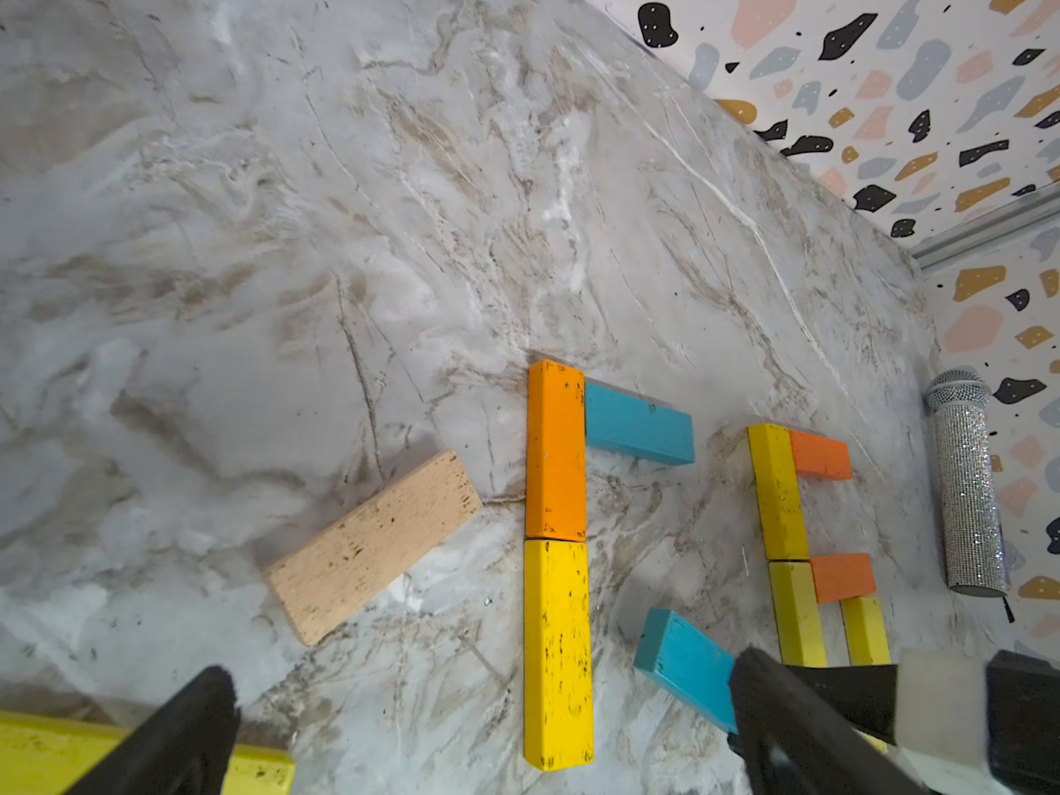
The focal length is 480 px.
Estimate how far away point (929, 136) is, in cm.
52.6
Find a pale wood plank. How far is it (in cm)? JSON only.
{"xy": [375, 544], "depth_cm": 18.8}
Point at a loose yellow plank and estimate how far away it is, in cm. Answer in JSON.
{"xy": [15, 762], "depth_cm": 12.9}
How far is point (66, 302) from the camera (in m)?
0.167
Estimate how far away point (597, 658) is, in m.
0.244
